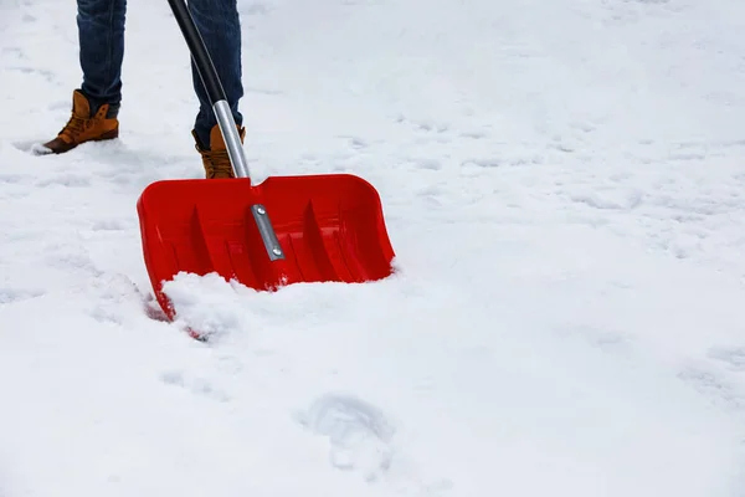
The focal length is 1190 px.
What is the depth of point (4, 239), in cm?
268.7
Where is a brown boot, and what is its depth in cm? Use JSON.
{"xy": [85, 126], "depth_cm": 335.2}
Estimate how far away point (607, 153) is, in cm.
365.7
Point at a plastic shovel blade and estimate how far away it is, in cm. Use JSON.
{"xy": [236, 241], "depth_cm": 257.8}
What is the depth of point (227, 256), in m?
2.54
